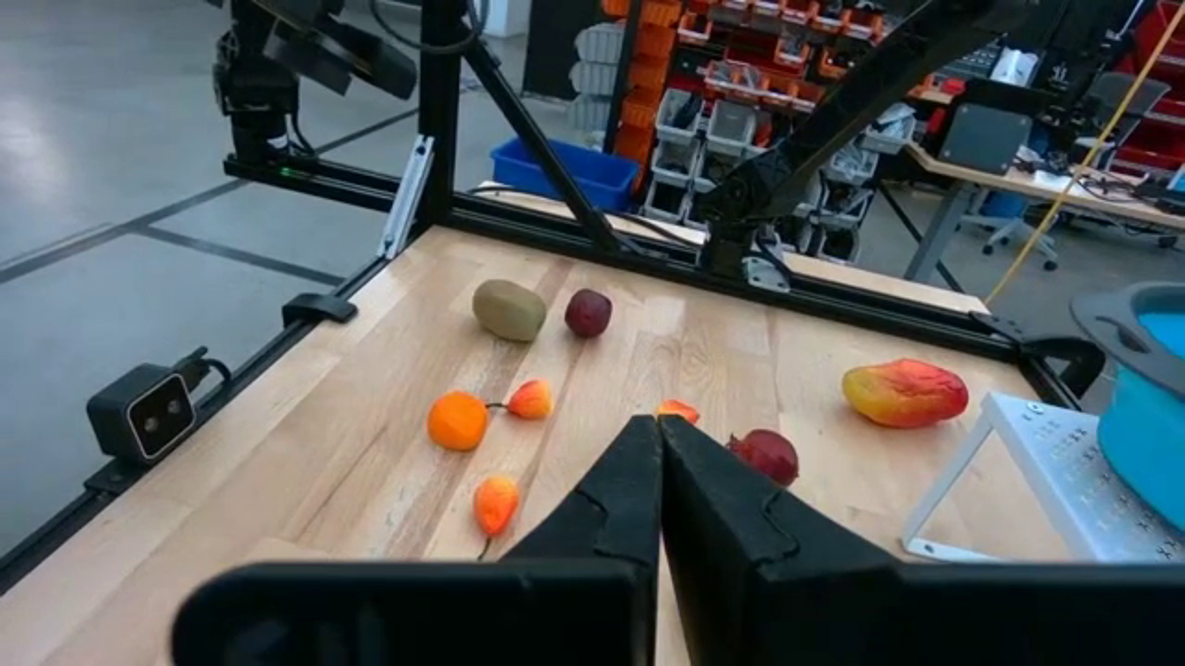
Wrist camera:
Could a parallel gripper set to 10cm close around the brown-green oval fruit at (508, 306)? Yes
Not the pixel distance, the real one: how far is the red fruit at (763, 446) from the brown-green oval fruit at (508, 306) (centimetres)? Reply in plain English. The direct distance between the red fruit at (763, 446) and the brown-green oval fruit at (508, 306) works out to 25.4cm.
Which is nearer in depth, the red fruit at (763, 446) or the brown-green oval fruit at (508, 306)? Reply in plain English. Checking the red fruit at (763, 446) against the brown-green oval fruit at (508, 306), the one with less depth is the red fruit.
